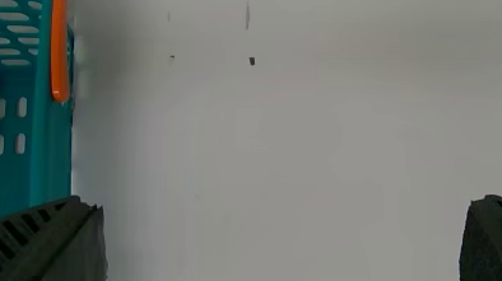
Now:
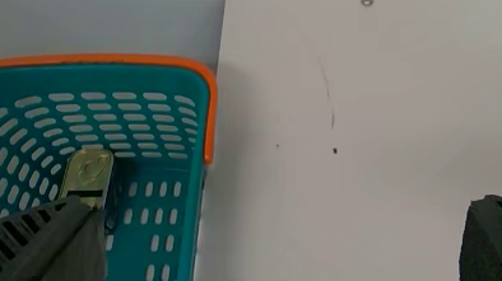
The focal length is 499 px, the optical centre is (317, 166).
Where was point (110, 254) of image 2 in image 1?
out of view
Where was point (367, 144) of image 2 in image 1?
[294, 49]
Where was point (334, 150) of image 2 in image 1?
[251, 61]
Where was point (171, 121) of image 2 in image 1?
[25, 20]
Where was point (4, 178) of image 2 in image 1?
out of view
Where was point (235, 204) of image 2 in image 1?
[117, 142]
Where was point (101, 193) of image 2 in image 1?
out of view
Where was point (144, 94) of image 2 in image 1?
out of view
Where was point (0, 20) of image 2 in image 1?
out of view
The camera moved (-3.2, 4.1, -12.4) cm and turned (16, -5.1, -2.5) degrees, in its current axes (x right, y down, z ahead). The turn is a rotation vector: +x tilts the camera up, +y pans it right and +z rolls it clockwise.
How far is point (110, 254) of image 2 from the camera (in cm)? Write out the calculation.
Same point in image 1: out of view, so can't triangulate
Depth ≈ 59.5 cm
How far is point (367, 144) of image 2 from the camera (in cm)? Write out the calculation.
Same point in image 1: (294, 49)
Lens distortion: small
Without the rotation = (294, 49) rotated by (-16, 5.1, 2.5) degrees = (341, 191)
Disparity in y = 191 − 144 = 47 px
Pixels from centre = 191 − 166 = 25 px
Depth = (focal length × move down − pixels from centre × move ahead) / disparity = (499 × 4.1 − 25 × (-12.4)) / 47 = (2045.9 − (-310)) / 47 = 2355.9 / 47 = 50.1 cm
